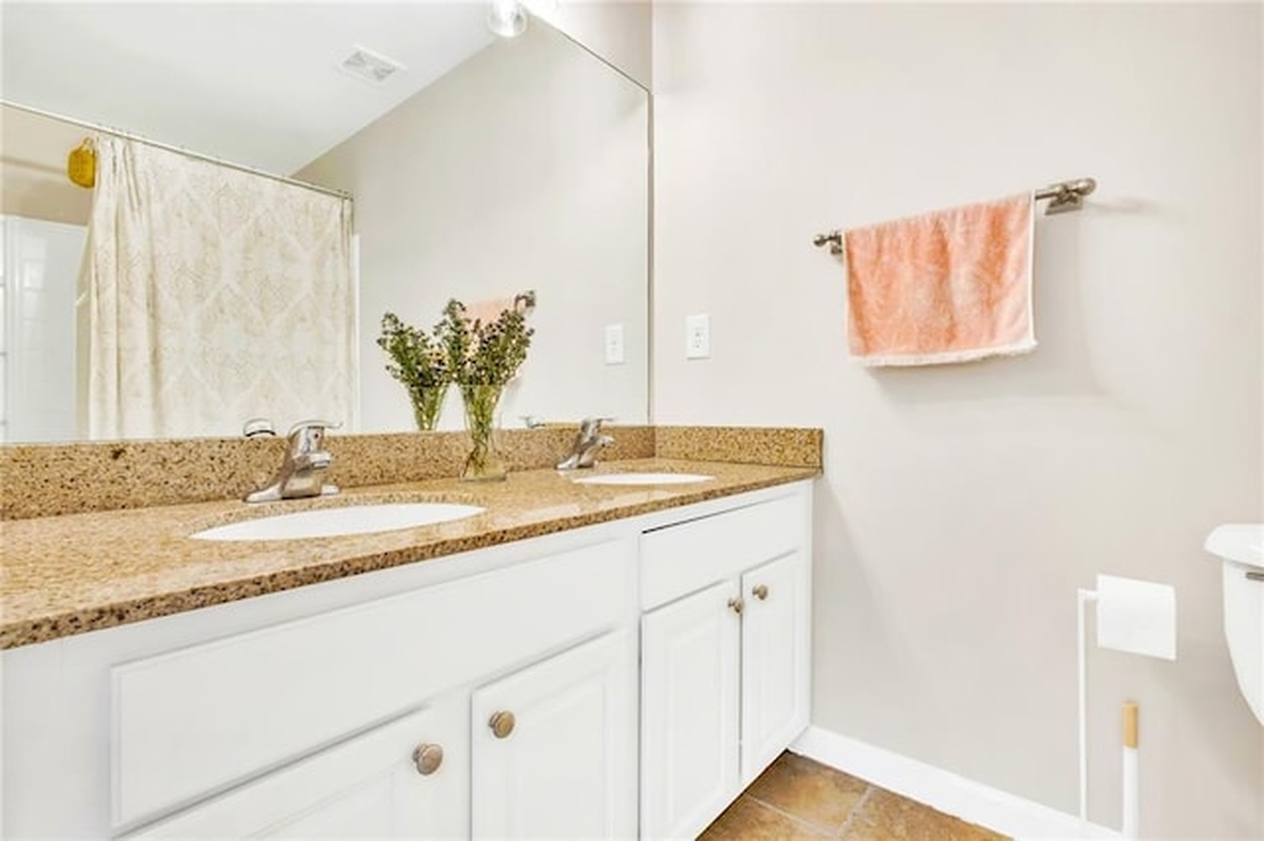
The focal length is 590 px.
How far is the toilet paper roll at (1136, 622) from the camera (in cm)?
99.5
